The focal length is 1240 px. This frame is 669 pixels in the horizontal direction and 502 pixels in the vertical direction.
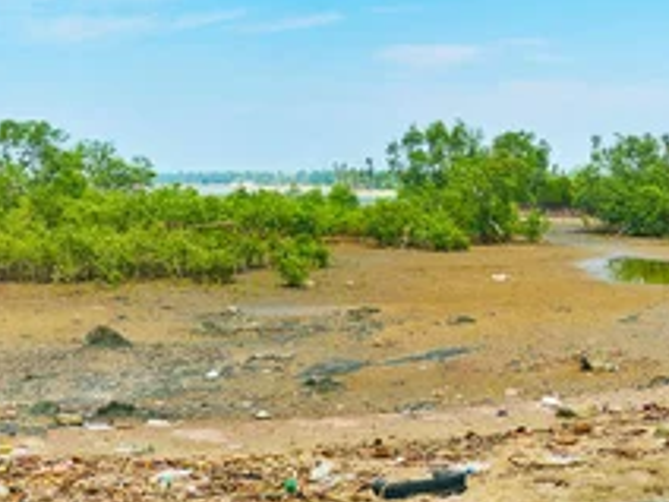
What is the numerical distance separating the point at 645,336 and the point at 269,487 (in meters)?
10.2

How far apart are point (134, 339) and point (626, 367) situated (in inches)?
272

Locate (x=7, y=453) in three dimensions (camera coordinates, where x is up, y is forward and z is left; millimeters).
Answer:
(-1589, 9622, 2569)

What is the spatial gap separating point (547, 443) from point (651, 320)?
33.8ft

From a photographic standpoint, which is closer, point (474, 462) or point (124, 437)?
point (474, 462)

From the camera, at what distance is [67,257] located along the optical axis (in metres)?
24.5

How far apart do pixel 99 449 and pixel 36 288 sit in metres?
14.4

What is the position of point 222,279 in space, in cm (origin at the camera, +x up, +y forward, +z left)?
(-60, 2595, 236)

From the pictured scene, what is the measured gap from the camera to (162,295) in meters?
23.3

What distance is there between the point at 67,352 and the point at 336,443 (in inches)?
272

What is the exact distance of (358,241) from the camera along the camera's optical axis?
41.8m

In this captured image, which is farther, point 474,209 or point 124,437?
point 474,209

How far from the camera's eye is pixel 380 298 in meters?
23.3

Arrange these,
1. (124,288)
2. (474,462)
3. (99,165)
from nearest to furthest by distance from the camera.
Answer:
1. (474,462)
2. (124,288)
3. (99,165)

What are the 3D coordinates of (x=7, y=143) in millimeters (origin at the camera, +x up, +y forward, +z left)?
(4514, 51408, 13741)

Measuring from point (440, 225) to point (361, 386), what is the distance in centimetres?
2468

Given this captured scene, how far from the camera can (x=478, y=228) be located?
41060mm

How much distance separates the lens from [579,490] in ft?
24.7

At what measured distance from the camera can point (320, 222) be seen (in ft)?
136

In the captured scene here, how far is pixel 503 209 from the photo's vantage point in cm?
4118

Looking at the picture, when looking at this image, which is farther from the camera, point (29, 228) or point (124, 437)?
point (29, 228)

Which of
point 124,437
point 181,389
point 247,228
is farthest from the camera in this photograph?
point 247,228

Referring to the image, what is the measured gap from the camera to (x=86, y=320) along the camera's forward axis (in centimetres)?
1937
